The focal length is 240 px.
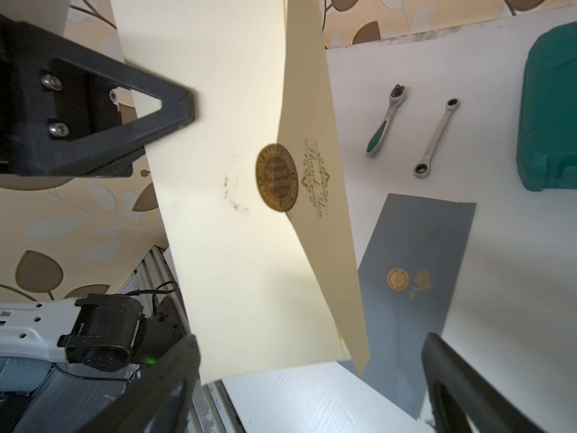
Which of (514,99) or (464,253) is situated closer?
(464,253)

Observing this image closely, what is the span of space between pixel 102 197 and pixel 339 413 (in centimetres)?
64.6

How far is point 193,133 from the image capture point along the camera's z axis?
14.4 centimetres

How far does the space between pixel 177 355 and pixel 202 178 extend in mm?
88

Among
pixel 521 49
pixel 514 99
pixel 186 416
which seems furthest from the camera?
pixel 521 49

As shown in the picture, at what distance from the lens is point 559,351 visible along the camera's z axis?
0.593 ft

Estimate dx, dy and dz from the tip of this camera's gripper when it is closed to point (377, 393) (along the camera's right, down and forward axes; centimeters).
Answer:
(8.3, 11.9, 14.8)

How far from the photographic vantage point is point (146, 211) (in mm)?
670

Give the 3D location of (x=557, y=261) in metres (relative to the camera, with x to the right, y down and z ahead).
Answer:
(0.249, 0.039, 0.205)

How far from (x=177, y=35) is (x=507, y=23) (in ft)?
1.710

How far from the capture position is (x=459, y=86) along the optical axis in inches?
14.22

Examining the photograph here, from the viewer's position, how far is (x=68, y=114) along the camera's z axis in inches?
5.97

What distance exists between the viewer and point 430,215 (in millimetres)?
293

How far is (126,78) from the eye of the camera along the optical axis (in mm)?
137

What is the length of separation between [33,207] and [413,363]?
73.5 cm

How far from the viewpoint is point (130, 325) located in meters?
0.383

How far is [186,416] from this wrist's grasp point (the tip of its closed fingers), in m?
0.051

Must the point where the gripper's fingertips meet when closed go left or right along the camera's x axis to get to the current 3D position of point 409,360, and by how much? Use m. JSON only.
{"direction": "right", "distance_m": 0.116}

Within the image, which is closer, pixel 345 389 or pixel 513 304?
pixel 513 304

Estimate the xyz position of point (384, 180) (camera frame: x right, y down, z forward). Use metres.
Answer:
(0.149, -0.051, 0.359)

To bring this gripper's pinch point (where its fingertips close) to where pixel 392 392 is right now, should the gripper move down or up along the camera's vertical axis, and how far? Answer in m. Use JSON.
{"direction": "down", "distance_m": 0.114}

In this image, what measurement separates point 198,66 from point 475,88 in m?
0.404

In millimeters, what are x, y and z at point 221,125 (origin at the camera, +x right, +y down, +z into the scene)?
(-37, -48, 139)

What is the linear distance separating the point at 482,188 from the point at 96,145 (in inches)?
14.28

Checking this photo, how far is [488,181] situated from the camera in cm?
27.0

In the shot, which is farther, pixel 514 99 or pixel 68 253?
pixel 68 253

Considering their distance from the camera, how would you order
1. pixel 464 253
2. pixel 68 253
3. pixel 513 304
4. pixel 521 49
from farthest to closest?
pixel 68 253, pixel 521 49, pixel 464 253, pixel 513 304
